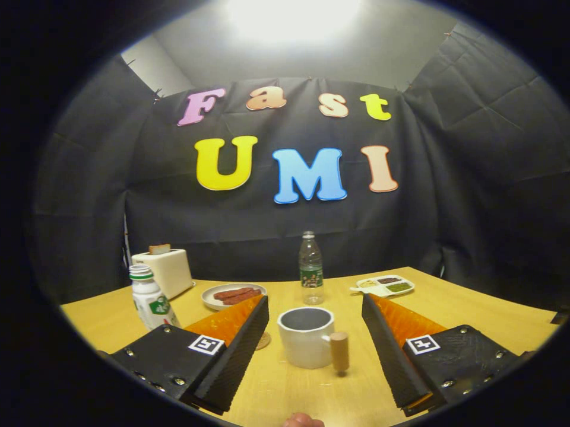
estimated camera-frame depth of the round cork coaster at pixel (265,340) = 27 cm
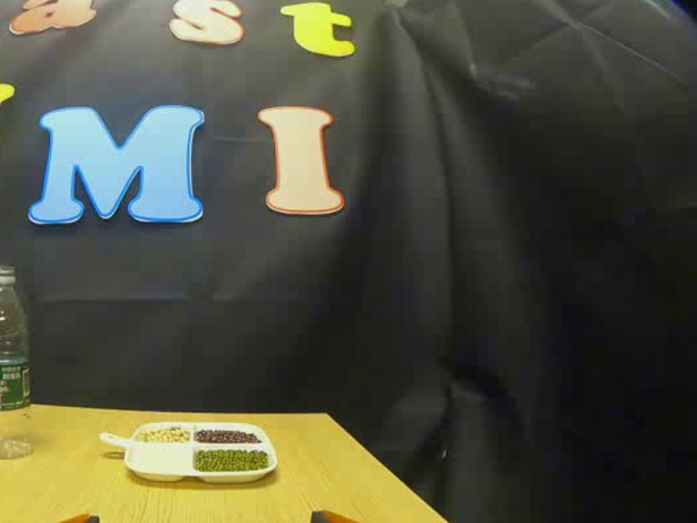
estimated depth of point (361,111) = 91 cm
